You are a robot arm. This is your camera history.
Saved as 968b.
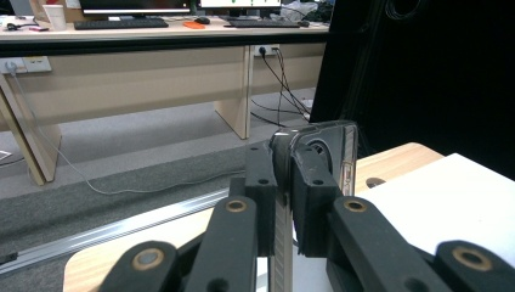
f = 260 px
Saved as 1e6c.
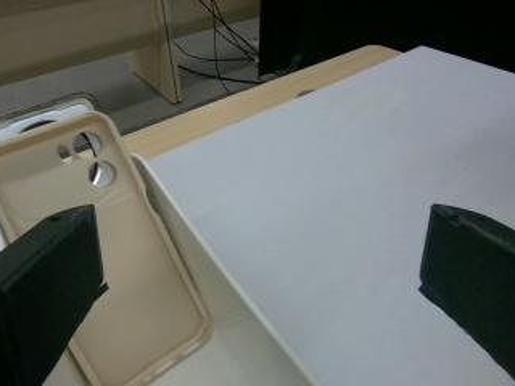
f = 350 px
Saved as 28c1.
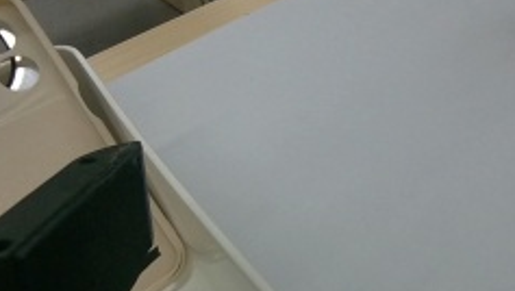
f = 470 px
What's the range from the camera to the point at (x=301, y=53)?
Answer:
About 0.40 metres.
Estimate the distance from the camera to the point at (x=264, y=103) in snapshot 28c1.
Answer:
0.36 metres.
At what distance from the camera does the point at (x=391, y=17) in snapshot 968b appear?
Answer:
Its depth is about 1.21 metres.
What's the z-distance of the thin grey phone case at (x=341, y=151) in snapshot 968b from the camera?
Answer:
0.15 metres from the camera.
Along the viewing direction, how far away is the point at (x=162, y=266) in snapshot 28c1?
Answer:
I'd estimate 0.26 metres.
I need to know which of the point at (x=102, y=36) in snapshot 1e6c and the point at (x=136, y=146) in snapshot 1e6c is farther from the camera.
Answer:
The point at (x=102, y=36) in snapshot 1e6c.
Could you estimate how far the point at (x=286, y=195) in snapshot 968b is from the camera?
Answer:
Close to 0.10 metres.
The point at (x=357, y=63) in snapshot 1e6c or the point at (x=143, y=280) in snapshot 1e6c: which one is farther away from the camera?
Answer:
Farther: the point at (x=357, y=63) in snapshot 1e6c
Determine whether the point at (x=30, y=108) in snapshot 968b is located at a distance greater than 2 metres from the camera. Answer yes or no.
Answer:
No
